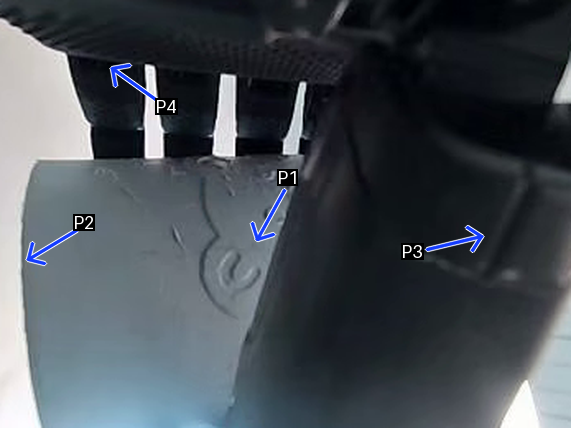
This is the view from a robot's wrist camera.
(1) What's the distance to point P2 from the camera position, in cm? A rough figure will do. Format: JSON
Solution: {"estimate_cm": 10}
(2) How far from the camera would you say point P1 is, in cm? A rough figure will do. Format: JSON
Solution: {"estimate_cm": 10}
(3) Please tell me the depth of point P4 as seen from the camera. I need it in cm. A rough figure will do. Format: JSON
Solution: {"estimate_cm": 12}
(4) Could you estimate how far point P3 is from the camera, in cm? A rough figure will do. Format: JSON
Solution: {"estimate_cm": 5}
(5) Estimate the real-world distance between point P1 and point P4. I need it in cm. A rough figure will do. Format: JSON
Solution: {"estimate_cm": 6}
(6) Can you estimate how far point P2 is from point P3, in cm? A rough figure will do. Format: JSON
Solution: {"estimate_cm": 8}
